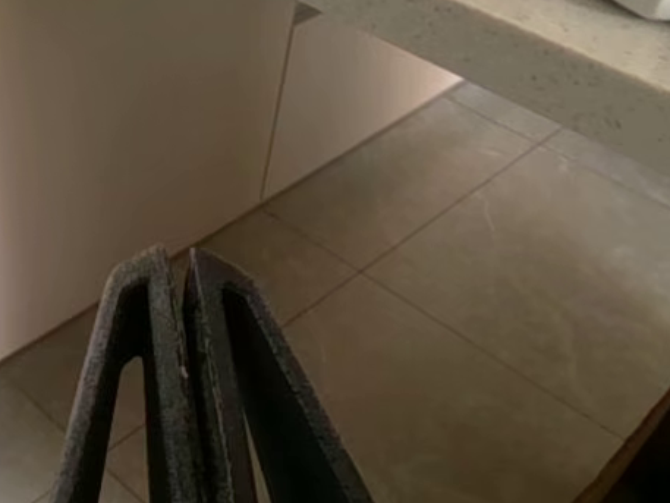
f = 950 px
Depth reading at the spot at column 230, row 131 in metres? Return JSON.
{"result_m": 1.43}
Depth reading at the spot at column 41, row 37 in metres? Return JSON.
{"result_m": 1.01}
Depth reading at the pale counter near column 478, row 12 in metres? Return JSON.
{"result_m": 0.55}
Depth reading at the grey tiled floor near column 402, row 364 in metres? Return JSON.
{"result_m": 1.53}
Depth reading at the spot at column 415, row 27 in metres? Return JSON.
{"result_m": 0.58}
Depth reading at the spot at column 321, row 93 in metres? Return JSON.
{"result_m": 1.58}
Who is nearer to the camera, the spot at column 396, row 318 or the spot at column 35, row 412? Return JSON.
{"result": "spot at column 35, row 412"}
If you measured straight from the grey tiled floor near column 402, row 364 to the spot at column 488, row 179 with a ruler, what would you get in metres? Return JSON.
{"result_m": 0.53}
